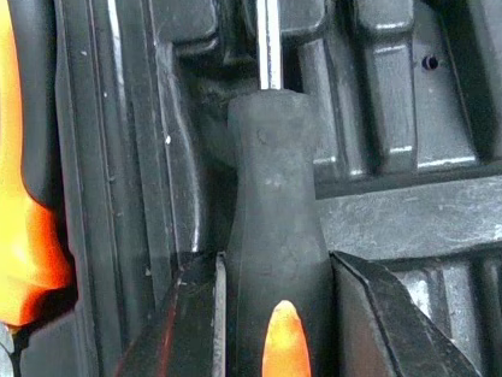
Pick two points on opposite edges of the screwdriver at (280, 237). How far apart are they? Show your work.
Real size ≈ 1.7 cm
Endpoints: (230, 238), (323, 237)
Size in the image = √((323 - 230)² + (238 - 237)²) = 93 px
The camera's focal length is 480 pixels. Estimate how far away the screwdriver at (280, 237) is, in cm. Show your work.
Distance from the camera = focal length × real size / size in the image = 480 × 1.7 / 93 = 8.8 cm
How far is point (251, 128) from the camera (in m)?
0.09
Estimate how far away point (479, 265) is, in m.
0.10
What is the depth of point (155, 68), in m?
0.10
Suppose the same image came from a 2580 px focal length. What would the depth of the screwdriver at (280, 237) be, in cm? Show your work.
Distance from the camera = focal length × real size / size in the image = 2580 × 1.7 / 93 = 47.2 cm
